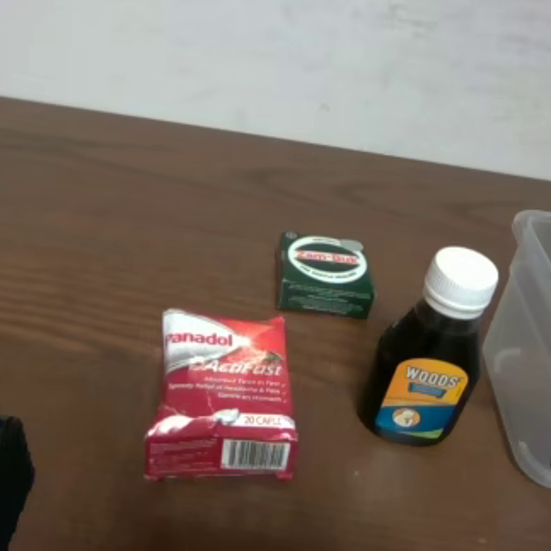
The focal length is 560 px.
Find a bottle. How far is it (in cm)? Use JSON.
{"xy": [423, 374], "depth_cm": 26.6}
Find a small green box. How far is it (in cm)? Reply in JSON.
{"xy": [326, 284], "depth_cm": 36.8}
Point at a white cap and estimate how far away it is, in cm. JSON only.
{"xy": [463, 277], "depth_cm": 23.9}
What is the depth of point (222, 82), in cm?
58.1
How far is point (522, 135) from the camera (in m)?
0.591
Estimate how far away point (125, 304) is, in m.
0.359
